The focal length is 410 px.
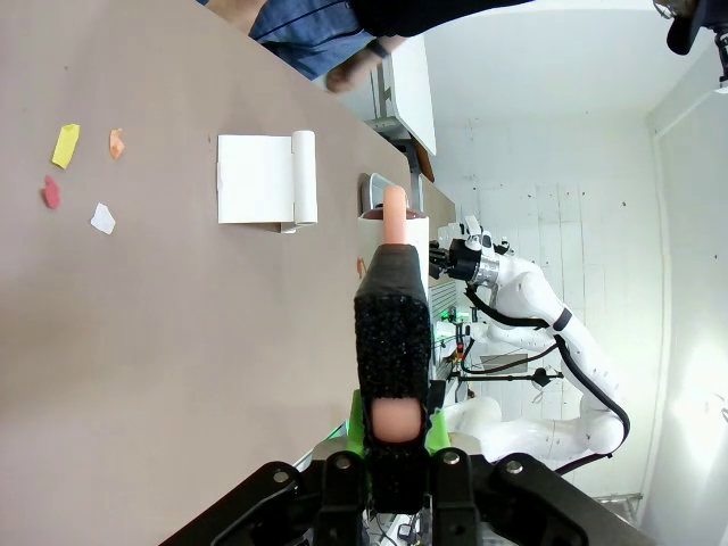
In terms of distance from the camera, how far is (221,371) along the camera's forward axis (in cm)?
43.0

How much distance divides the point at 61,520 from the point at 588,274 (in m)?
4.066

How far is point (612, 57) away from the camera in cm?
239.6

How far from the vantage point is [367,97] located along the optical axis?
4.922ft

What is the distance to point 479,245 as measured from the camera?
891mm

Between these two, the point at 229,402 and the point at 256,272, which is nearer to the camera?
the point at 229,402

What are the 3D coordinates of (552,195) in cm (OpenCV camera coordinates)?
(178.8, -79.7, 359.7)

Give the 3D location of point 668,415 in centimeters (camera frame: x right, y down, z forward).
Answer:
(287.7, 129.2, 300.2)

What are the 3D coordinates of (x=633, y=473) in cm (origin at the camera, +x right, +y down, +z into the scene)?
(284.7, 206.0, 337.0)

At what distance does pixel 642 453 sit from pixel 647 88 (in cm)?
351.4

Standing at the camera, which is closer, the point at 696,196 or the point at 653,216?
the point at 696,196

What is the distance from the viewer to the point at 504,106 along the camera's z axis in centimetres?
348.3

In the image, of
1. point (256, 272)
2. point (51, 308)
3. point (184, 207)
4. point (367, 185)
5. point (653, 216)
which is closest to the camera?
point (51, 308)

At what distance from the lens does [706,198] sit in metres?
2.297

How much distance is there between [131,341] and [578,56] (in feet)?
10.922

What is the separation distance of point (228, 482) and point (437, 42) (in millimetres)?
3084

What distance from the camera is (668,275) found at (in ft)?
10.212

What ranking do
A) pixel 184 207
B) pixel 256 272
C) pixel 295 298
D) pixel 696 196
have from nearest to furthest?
1. pixel 184 207
2. pixel 256 272
3. pixel 295 298
4. pixel 696 196

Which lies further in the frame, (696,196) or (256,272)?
(696,196)

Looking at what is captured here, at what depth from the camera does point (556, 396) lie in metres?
3.548

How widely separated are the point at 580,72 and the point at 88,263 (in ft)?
11.551

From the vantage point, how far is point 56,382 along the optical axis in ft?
0.797

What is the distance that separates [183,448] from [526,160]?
12.950 ft
